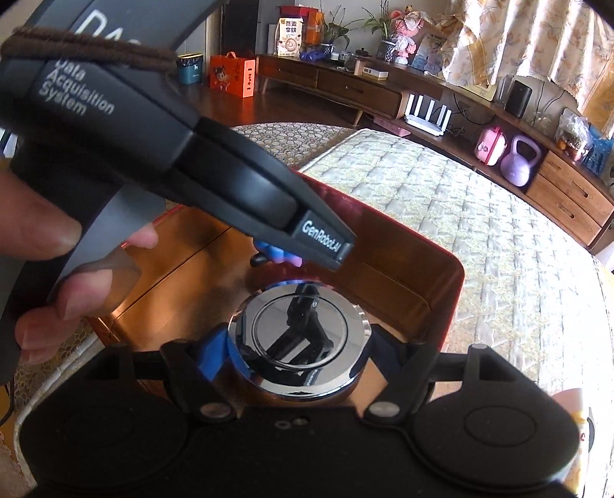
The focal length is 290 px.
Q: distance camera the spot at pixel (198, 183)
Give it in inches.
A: 2.6 inches
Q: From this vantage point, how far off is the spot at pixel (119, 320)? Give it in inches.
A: 6.5 inches
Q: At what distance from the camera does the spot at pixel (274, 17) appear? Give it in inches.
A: 60.4 inches
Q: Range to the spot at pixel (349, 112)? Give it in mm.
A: 1742 millimetres
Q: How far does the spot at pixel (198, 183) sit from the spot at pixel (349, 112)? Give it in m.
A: 1.983 metres
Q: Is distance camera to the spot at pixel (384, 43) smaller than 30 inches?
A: No
